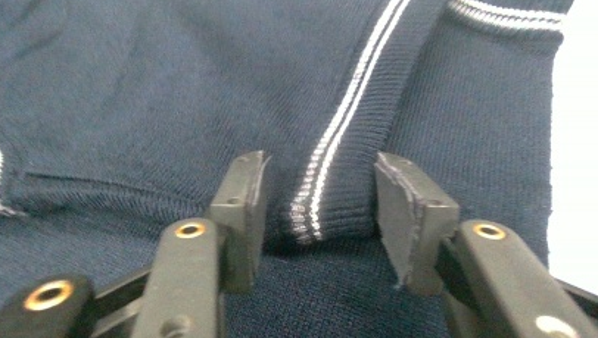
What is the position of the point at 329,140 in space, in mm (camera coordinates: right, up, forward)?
(11, 11, 122)

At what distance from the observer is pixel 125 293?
6.4cm

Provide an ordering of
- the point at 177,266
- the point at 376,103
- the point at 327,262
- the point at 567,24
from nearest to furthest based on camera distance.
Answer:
the point at 177,266 < the point at 327,262 < the point at 376,103 < the point at 567,24

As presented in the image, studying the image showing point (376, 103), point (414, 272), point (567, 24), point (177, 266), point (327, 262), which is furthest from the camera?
point (567, 24)

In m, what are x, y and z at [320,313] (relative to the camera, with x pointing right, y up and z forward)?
(0.006, -0.042, 0.092)

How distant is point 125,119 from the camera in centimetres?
14.4

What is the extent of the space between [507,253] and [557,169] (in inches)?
3.84

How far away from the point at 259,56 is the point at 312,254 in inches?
4.26

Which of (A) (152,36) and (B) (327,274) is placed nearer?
(B) (327,274)

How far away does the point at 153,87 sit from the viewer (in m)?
0.160

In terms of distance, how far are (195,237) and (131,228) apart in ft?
0.187

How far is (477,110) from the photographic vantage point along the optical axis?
0.137 metres

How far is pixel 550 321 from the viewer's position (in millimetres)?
49

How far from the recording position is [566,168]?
134mm

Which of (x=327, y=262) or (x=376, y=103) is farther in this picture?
(x=376, y=103)

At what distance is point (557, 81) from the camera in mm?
152

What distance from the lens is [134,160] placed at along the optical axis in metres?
0.123

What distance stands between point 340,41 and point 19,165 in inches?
5.86

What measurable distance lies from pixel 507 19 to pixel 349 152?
12.3 centimetres

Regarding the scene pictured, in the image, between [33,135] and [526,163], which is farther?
[33,135]

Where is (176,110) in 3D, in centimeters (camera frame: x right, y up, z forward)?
(-5.6, 2.7, 14.6)

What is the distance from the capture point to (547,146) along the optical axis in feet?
0.415

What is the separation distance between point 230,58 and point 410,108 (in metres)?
0.094
